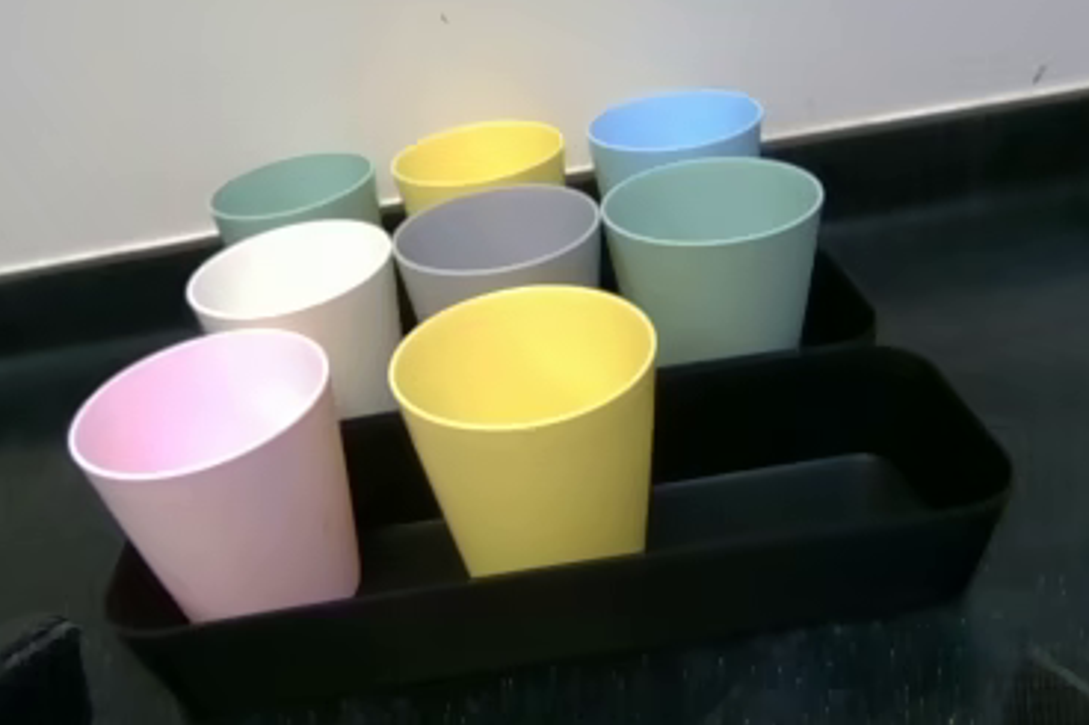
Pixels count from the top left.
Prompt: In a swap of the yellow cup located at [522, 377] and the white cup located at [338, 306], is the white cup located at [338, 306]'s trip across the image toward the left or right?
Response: Right

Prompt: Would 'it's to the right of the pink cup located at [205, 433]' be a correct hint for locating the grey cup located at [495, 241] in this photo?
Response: Yes

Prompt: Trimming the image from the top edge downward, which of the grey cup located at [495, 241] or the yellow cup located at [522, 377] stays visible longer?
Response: The yellow cup

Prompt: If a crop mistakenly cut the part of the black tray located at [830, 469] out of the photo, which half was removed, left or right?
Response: Right

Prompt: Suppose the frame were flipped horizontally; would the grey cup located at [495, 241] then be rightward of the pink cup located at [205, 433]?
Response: No

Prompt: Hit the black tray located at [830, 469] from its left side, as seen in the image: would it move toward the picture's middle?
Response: No

